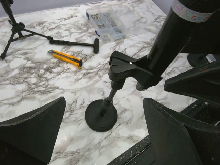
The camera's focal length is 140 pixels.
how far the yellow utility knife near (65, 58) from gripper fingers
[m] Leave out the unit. 0.425
